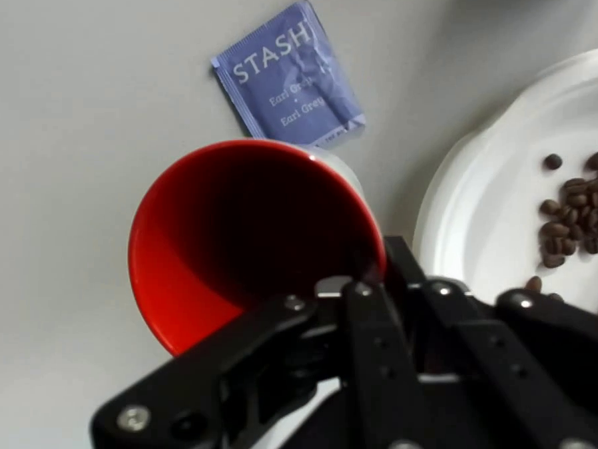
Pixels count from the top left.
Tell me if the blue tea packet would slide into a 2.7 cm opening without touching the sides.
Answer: no
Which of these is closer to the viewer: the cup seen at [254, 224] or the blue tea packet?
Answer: the cup
